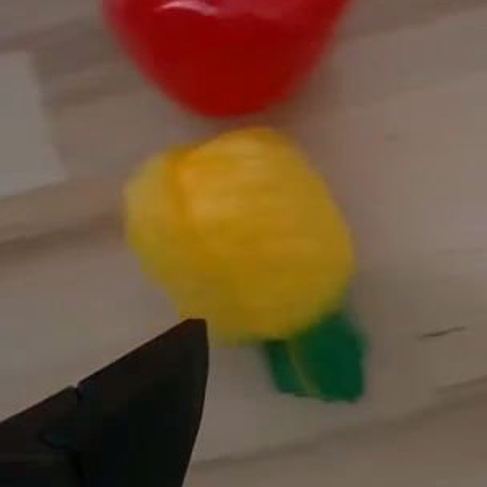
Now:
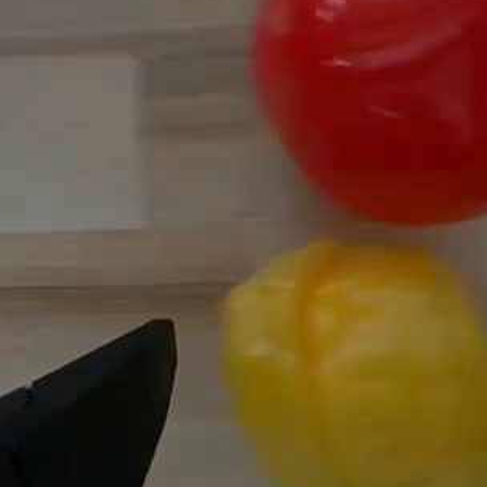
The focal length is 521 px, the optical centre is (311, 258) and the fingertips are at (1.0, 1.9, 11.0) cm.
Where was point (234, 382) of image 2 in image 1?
[143, 242]
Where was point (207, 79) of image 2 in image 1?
[84, 56]
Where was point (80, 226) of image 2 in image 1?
[14, 186]
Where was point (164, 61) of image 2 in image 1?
[48, 50]
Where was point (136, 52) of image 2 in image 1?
[24, 46]
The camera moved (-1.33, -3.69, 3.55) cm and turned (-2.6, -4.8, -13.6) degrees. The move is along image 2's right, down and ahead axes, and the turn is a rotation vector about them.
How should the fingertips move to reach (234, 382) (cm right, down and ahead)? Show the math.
In image 1: (143, 242)
Lens distortion: small
Without the rotation = (143, 242) rotated by (2.6, 4.8, 13.6) degrees = (200, 186)
Shift in y = 186 − 382 = -196 px
Pixels from centre = 186 − 258 = -72 px
Depth = (focal length × move down − pixels from centre × move ahead) / shift = (521 × (-3.69) − (-72) × 3.55) / (-196) = (-1922.49 − (-255.6)) / (-196) = -1666.89 / (-196) = 8.5 cm
Right of the camera = (x − centre x) × depth / focal length = (234 − 311) × 8.5 / 521 = -1.3 cm
Down from the camera = (y − centre y) × depth / focal length = (382 − 258) × 8.5 / 521 = 2.0 cm
From the fingertips = (right, down, depth) − fingertips = (-1.3, 2.0, 8.5) − (1.0, 1.9, 11.0) = (-2.3, 0.1, -2.5) cm
Is that point where the fingertips would close? maybe
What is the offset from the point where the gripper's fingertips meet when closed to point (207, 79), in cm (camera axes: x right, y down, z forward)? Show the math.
In image 1: (84, 56)
Lens distortion: small
Without the rotation = (84, 56) rotated by (2.6, 4.8, 13.6) degrees = (185, -8)
Shift in y = -8 − 79 = -87 px
Pixels from centre = -8 − 258 = -266 px
Depth = (focal length × move down − pixels from centre × move ahead) / shift = (521 × (-3.69) − (-266) × 3.55) / (-87) = (-1922.49 − (-944.3)) / (-87) = -978.19 / (-87) = 11.2 cm
Right of the camera = (x − centre x) × depth / focal length = (207 − 311) × 11.2 / 521 = -2.2 cm
Down from the camera = (y − centre y) × depth / focal length = (79 − 258) × 11.2 / 521 = -3.8 cm
From the fingertips = (right, down, depth) − fingertips = (-2.2, -3.8, 11.2) − (1.0, 1.9, 11.0) = (-3.2, -5.7, 0.2) cm
Is that point where the fingertips would close? no
